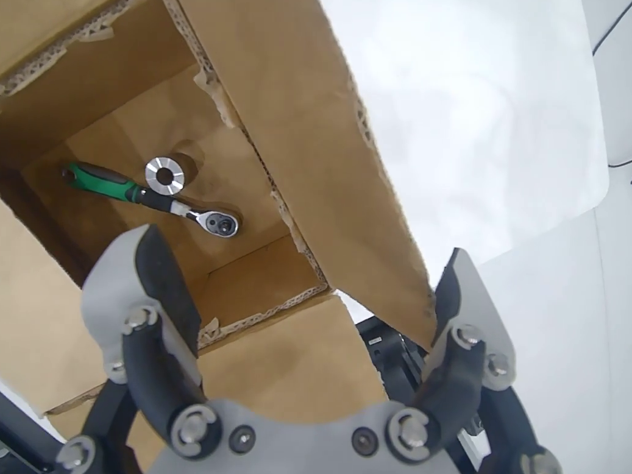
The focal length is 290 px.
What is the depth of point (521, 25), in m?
0.317
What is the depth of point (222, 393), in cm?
24.8
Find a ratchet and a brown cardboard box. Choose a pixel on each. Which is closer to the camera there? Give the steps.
Ratchet: pixel (86, 176), depth ≈ 31.9 cm
Brown cardboard box: pixel (51, 45), depth ≈ 16.5 cm
Compare the depths: 16.5 < 31.9
Closer: brown cardboard box
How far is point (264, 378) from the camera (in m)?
0.245
